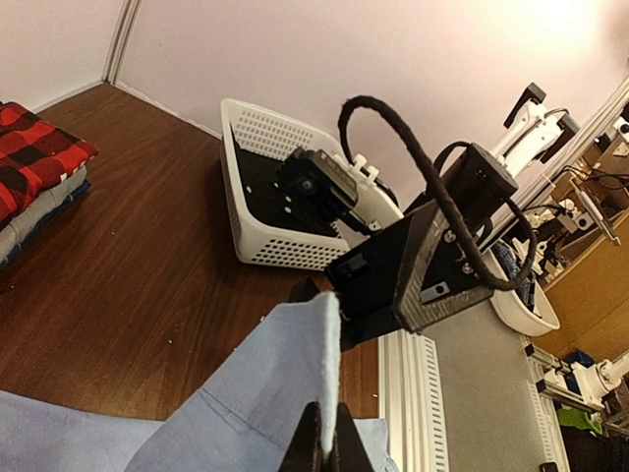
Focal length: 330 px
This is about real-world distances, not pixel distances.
What's the as-the-crow-flies distance from the spot at pixel x=394, y=451 to the spot at pixel x=162, y=87?
Answer:
82.0 cm
Please tell me the depth of the spot at pixel x=394, y=451 as seen from the camera.
Answer:
35.8 cm
As seen in the photo, which lies farther from the camera: the spot at pixel x=208, y=112 or the spot at pixel x=210, y=214?
Answer:
the spot at pixel x=208, y=112
Taking depth into account, what's the distance between the spot at pixel x=471, y=267 and the spot at pixel x=354, y=304?
Answer:
10.1 cm
Which sits closer to the camera, the spot at pixel x=471, y=267 or the spot at pixel x=162, y=87, in this frame?
Answer:
the spot at pixel x=471, y=267
Tell which is farther away: the spot at pixel x=354, y=304 or the spot at pixel x=86, y=246.
Answer:
the spot at pixel x=86, y=246
